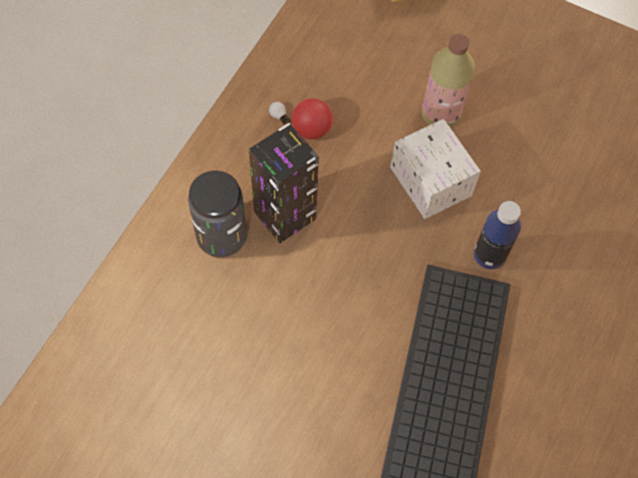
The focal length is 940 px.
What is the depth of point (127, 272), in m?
1.438
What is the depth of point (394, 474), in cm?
129.9
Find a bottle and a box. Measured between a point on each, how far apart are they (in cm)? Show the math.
Bottle: at (497, 236), depth ~ 135.7 cm
Box: at (434, 168), depth ~ 143.4 cm
Offset across the image ~ 13.3 cm
Depth offset = 143.4 - 135.7 = 7.7 cm
Total distance = sqrt(offset across the image**2 + depth offset**2) = sqrt(13.3**2 + 7.7**2) = 15.4 cm
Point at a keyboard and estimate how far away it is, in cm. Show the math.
Position in the image: (448, 377)
Opposite edges: (404, 370), (492, 389)
Size in the image = sqrt((492 - 404)**2 + (389 - 370)**2) = 90 px
Actual size ~ 12.9 cm
Depth = focal length * actual size / size in the image = 940 * 12.9 / 90 = 134.7 cm
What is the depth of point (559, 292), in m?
1.440
